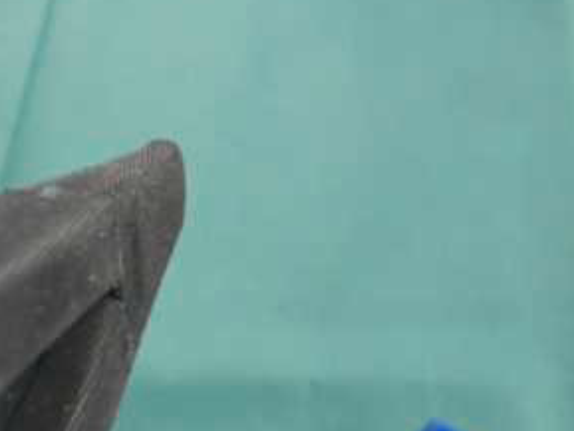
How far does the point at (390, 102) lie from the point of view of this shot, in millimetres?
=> The camera is 541 millimetres from the point at (390, 102).
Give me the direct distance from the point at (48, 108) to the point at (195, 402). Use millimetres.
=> roughly 156 millimetres
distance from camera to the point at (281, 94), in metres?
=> Roughly 0.546 metres.
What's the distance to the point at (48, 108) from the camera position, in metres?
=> Depth: 0.545 metres.
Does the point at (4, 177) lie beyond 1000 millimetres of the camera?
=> Nope.
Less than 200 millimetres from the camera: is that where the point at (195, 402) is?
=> Nope.
